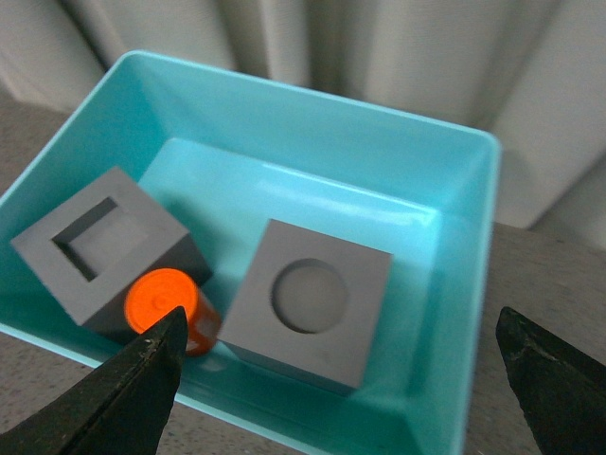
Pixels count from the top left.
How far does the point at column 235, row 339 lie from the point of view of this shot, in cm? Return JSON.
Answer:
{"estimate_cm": 22.8}
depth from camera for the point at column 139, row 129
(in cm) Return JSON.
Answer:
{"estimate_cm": 36.0}
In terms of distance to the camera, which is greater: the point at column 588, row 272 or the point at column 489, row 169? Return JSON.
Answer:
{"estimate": "point at column 588, row 272"}
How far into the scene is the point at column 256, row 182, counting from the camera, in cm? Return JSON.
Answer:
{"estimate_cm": 37.5}
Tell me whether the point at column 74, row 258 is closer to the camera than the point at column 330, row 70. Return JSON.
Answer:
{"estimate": true}
